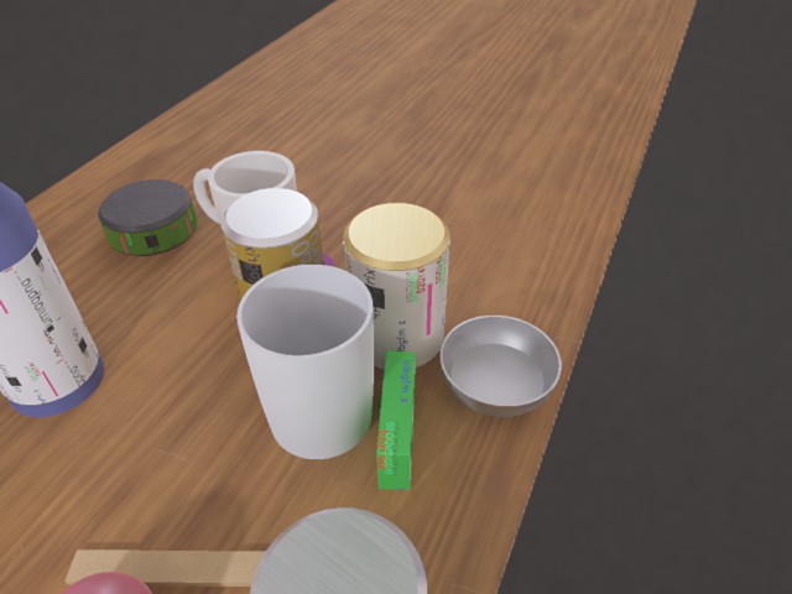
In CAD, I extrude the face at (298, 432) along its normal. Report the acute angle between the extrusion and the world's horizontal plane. 3°.
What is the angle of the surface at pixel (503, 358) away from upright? 90°.
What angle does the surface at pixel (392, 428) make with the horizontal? 0°.
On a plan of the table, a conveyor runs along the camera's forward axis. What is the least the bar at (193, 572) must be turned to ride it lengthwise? 89°.
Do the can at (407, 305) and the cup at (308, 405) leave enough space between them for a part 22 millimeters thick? Nope.
